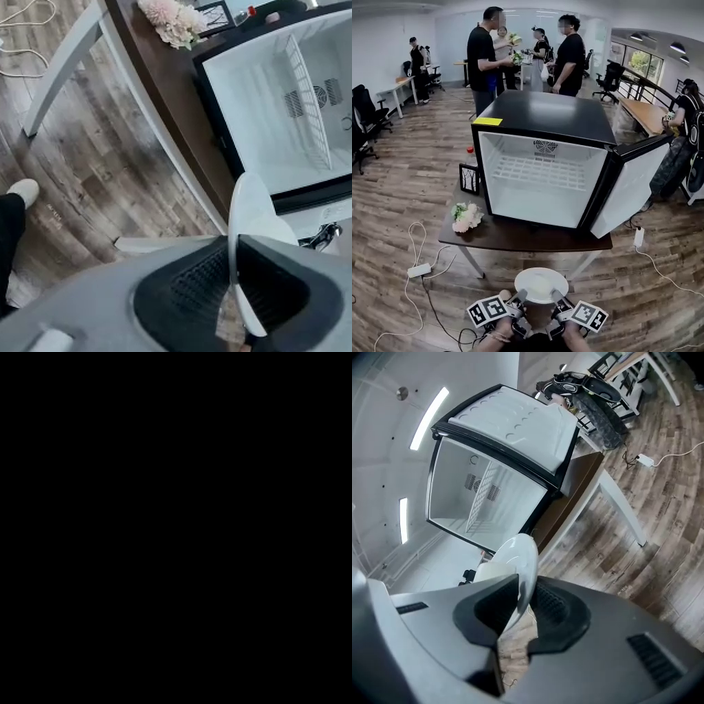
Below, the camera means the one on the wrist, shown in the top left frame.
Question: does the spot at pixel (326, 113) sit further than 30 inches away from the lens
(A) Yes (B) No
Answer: B

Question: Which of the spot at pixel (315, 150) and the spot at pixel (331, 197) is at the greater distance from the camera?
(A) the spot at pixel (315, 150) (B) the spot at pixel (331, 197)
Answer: A

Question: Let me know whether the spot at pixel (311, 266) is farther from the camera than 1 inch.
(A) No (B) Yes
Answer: B

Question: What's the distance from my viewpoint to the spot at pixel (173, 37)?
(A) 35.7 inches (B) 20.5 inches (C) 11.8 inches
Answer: C

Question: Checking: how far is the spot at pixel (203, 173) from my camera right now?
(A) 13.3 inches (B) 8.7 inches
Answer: A

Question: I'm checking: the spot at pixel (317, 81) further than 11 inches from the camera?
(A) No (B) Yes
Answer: B

